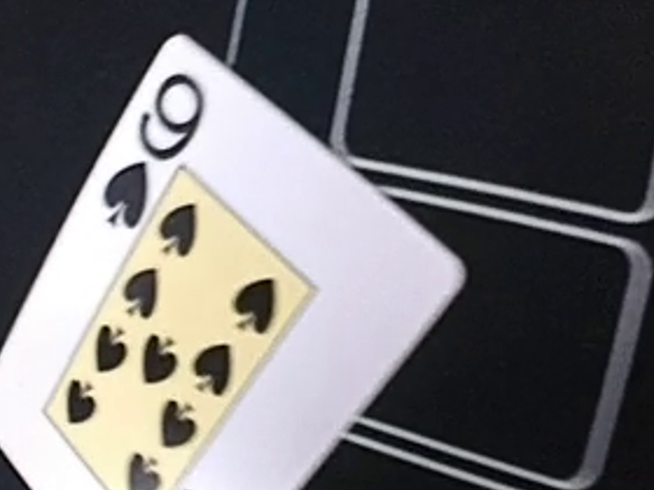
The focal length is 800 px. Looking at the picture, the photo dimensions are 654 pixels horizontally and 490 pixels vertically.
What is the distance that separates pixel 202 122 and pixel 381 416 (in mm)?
53

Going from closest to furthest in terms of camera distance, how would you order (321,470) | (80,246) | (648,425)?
(648,425), (321,470), (80,246)

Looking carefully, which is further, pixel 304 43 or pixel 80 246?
pixel 80 246

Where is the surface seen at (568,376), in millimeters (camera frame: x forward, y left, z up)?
(98, -31, -16)

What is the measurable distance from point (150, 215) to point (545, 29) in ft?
0.23

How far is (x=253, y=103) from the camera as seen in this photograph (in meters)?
0.12

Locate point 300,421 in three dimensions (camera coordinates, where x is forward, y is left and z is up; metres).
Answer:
(0.116, 0.004, -0.026)

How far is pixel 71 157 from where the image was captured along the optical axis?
139 millimetres

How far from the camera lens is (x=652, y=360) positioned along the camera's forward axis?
93 millimetres

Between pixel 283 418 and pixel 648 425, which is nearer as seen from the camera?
pixel 648 425

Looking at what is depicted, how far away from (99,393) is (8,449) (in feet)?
0.10

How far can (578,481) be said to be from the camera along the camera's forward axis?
0.10m

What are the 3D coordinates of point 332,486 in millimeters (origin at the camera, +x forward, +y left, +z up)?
(114, -1, -35)

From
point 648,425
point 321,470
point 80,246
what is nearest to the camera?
point 648,425

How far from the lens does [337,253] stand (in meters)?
0.11

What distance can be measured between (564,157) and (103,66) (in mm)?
81

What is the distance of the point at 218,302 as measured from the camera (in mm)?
123

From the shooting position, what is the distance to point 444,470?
4.15 inches

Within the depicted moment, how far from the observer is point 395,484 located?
0.11 meters

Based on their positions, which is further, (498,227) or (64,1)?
(64,1)

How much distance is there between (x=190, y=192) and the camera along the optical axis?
4.94 inches
